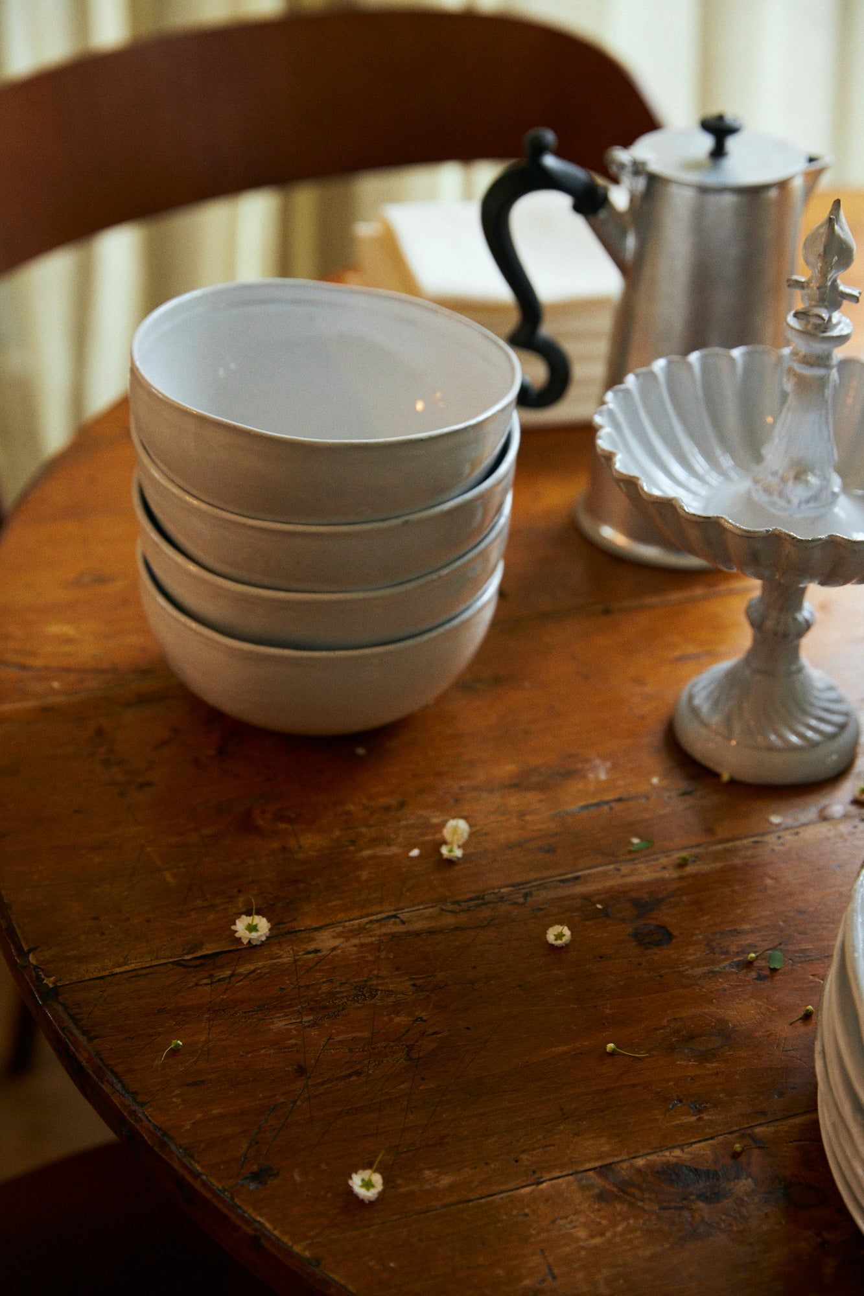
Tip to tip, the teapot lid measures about 8.1cm.
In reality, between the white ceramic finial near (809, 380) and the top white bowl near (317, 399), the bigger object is the top white bowl.
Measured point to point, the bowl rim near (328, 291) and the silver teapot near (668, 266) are 15.5cm apart.
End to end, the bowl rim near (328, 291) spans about 16.2cm.
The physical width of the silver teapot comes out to 14.3cm.
